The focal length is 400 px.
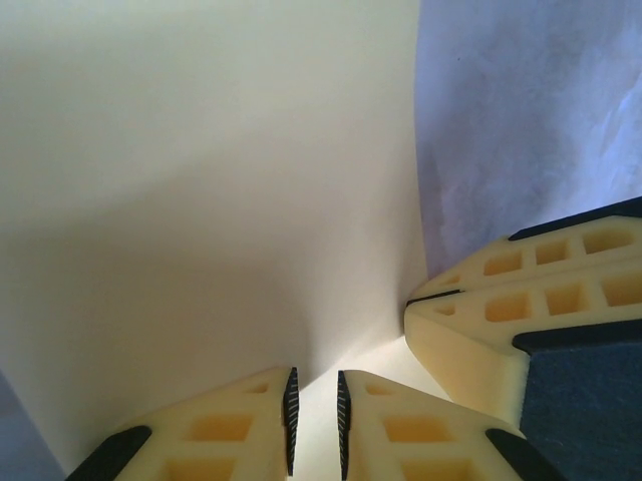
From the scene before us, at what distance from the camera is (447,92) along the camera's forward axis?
0.108 m

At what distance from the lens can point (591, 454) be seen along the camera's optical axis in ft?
0.267

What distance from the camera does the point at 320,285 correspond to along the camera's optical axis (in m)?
0.094

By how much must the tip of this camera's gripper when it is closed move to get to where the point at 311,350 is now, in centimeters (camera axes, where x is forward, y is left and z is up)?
(0.3, 0.2, 0.8)

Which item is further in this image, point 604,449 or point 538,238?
point 538,238

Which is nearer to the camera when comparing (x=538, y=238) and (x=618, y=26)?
(x=538, y=238)

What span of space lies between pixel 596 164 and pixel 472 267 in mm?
119

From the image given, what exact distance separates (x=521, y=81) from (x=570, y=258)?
2.63 inches

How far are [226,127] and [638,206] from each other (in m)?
0.102

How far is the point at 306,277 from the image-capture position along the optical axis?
3.58 inches

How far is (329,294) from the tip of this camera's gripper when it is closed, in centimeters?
2.2

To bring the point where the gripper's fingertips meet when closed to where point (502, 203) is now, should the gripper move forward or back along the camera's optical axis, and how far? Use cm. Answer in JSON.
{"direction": "forward", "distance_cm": 4.3}

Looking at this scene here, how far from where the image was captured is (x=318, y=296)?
0.310ft

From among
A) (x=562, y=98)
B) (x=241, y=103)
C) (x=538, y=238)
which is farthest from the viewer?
(x=562, y=98)

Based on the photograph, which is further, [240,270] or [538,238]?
[538,238]

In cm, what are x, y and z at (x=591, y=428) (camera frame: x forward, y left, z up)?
(7.8, -5.5, -3.7)

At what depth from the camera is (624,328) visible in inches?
2.77

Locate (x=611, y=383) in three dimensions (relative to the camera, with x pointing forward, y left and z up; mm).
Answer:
(72, -55, -26)

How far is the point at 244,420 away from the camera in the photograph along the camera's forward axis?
0.228 feet

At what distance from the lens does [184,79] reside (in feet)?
0.218

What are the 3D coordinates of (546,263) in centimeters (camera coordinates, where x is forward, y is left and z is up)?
(10.5, -6.2, -0.5)

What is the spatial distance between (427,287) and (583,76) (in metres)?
0.116

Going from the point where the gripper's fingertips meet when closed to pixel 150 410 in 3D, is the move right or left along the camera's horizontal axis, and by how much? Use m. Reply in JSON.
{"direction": "left", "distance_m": 0.032}

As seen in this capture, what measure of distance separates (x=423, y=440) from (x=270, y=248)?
0.047m

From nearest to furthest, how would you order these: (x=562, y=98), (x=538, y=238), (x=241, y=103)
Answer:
1. (x=241, y=103)
2. (x=538, y=238)
3. (x=562, y=98)

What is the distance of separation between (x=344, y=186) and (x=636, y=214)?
0.073 metres

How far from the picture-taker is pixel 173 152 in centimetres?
6.8
